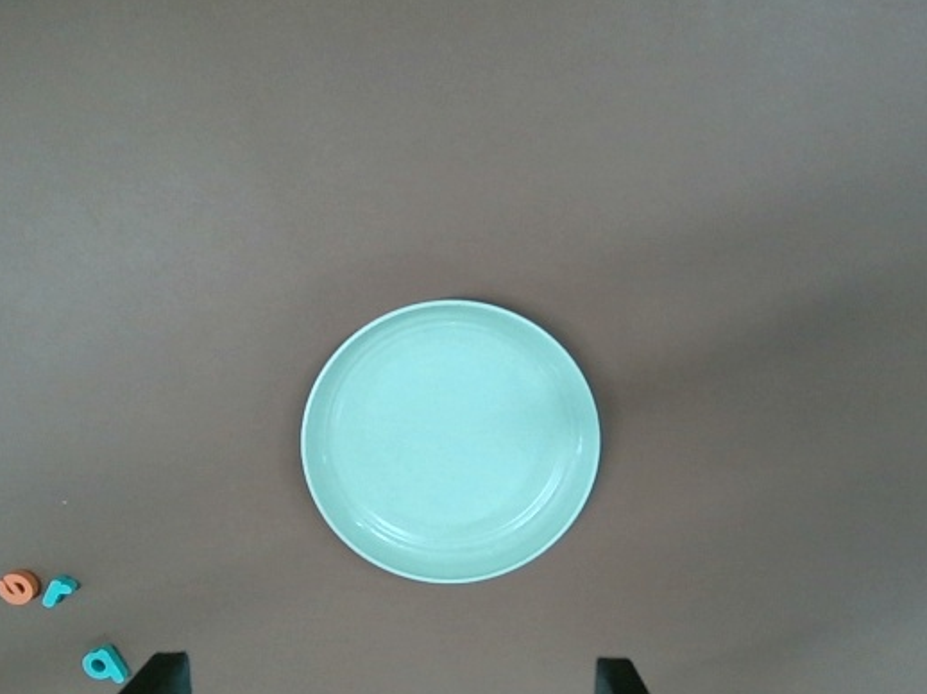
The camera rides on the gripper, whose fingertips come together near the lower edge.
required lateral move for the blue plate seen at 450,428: right
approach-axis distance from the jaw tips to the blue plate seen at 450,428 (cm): 32
